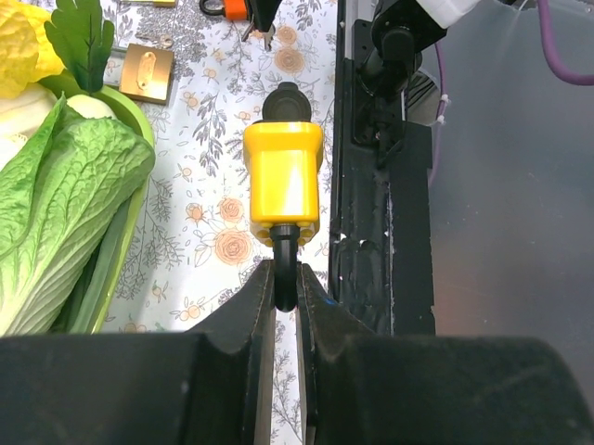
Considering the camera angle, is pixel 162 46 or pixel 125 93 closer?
pixel 125 93

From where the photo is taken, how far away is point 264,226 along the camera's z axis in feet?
0.393

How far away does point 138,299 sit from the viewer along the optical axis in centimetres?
35.4

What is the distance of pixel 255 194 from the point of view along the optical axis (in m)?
0.119

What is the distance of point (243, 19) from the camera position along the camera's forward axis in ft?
1.550

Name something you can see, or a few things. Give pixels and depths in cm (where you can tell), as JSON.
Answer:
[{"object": "green bowl", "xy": [139, 129]}, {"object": "black cap", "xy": [283, 101], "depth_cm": 13.3}, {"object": "cabbage", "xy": [55, 204], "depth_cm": 23.0}, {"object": "brass padlock", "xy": [146, 72], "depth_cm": 40.5}, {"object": "orange padlock", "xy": [233, 7]}, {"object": "black rail", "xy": [372, 185], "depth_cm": 45.3}]

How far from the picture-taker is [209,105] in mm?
428

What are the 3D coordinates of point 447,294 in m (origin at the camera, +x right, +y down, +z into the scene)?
(0.190, 0.082, 0.436)

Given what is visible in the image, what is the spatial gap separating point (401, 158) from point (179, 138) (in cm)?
27.6

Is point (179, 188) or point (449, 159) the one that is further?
point (449, 159)

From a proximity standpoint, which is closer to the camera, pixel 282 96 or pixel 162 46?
pixel 282 96

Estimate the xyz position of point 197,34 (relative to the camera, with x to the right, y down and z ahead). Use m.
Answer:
(-0.115, -0.239, 0.451)

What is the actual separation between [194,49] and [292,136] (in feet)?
1.285

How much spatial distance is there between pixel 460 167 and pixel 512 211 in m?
0.094

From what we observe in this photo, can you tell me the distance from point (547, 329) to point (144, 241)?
498 millimetres

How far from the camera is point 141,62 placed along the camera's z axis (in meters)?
0.406

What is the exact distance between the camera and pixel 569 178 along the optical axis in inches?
21.16

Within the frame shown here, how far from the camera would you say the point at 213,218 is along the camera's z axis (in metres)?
0.393
